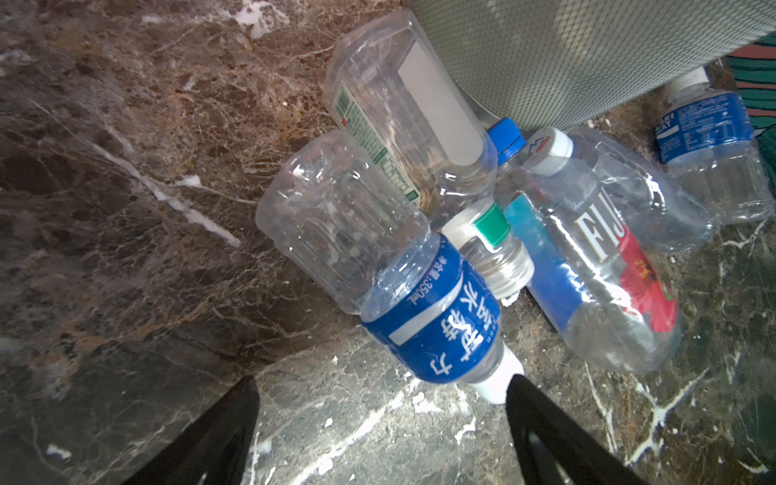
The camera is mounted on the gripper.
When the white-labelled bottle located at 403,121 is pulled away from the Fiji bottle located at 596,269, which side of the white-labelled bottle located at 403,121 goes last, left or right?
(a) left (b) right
b
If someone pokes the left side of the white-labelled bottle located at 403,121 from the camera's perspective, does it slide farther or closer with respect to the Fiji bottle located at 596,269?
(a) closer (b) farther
a
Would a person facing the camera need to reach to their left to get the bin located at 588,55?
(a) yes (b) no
a
